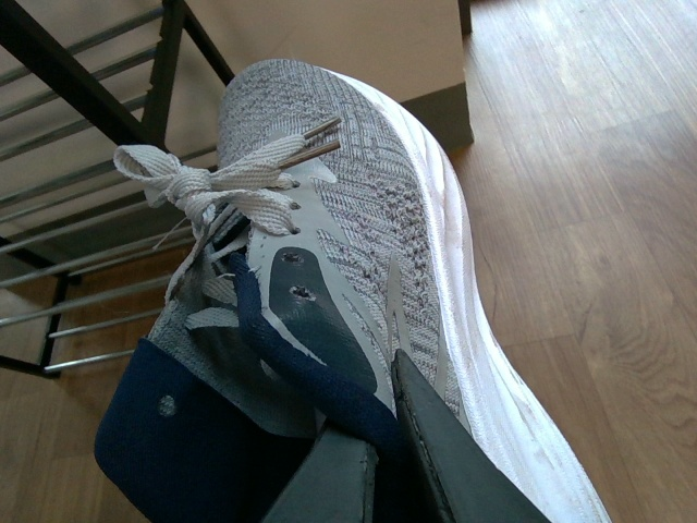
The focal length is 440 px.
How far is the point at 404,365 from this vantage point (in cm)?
8.6

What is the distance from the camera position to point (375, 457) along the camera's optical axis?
6.6 cm

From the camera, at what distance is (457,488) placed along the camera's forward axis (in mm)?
61

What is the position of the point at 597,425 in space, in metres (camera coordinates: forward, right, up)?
(0.532, 0.308, -0.196)

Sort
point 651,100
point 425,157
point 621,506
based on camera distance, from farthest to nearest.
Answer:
point 651,100 > point 621,506 > point 425,157

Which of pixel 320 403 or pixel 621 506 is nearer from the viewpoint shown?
pixel 320 403

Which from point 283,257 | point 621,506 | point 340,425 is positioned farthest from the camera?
point 621,506

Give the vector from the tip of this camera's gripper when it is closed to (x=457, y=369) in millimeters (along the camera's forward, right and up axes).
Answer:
(25, 24, -7)

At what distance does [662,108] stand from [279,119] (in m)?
0.748

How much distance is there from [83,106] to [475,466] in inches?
15.14

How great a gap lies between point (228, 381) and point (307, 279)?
39mm

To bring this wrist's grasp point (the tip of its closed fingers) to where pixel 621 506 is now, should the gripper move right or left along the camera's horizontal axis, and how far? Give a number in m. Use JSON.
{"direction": "right", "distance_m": 0.308}

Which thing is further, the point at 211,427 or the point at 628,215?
the point at 628,215

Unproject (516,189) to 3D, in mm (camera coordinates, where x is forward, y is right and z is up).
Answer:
(686, 267, 123)

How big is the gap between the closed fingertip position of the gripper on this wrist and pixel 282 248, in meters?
0.036

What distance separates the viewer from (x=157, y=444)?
0.344 feet

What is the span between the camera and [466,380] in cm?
12.6

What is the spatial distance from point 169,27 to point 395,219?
15.01 inches

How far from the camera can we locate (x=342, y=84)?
17.2 centimetres

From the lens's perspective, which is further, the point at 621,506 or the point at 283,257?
the point at 621,506

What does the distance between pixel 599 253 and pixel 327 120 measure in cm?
58.2

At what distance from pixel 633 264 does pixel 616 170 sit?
154 millimetres

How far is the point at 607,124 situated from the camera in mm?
688

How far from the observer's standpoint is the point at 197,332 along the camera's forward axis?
0.375 feet

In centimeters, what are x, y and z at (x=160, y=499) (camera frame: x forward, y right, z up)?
(10.3, -4.5, -5.6)

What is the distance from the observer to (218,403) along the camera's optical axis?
0.113 m

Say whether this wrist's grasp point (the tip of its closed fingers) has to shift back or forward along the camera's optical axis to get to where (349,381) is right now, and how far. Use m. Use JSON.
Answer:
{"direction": "back", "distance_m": 0.026}
